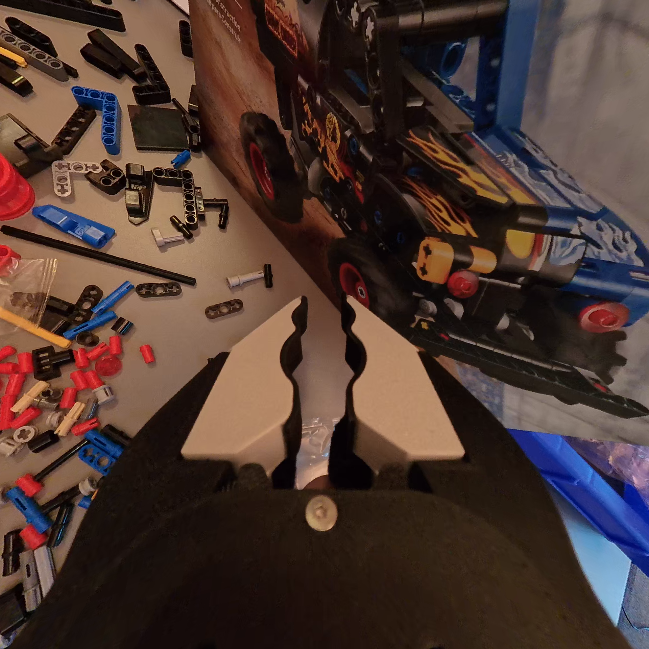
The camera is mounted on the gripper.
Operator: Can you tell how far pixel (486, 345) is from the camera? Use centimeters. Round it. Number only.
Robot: 12
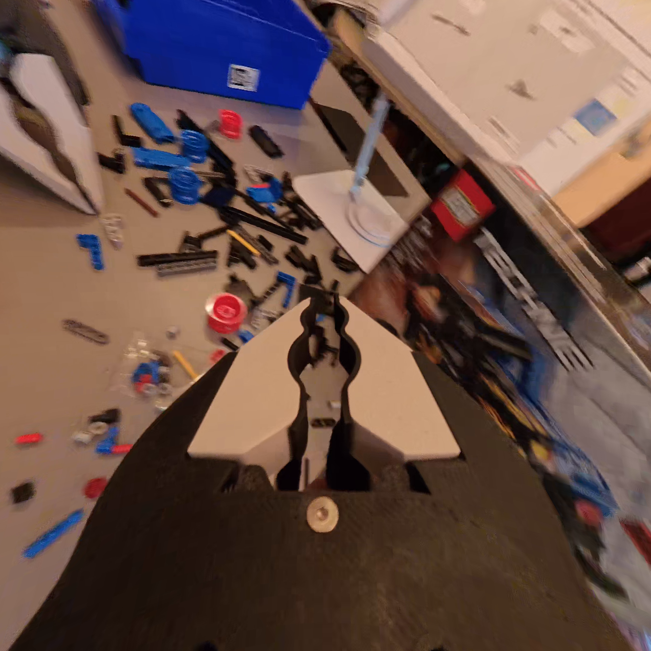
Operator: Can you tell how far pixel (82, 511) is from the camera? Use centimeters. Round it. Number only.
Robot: 16
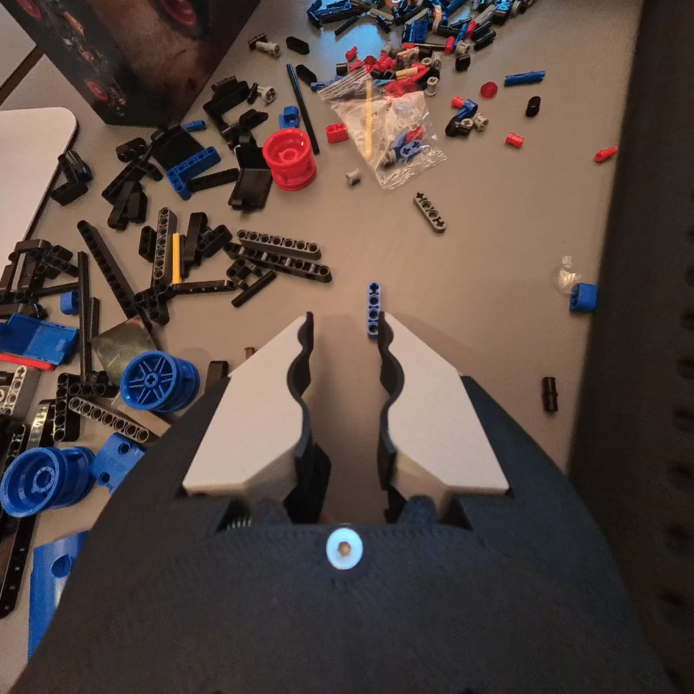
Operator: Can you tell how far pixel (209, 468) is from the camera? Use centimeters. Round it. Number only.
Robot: 7
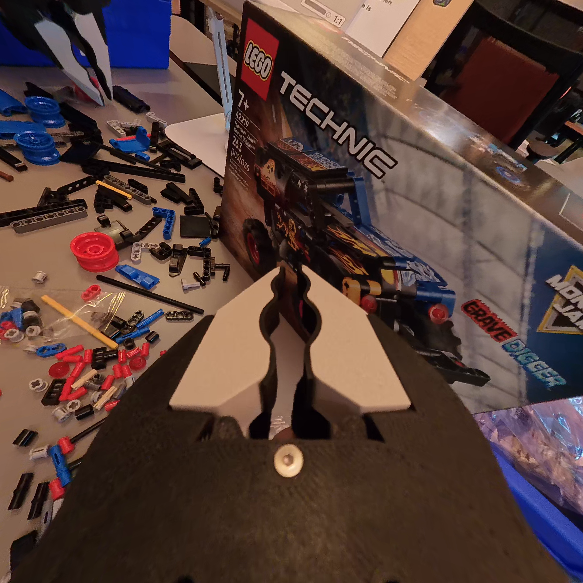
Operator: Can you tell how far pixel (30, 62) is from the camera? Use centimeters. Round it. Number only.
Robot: 34
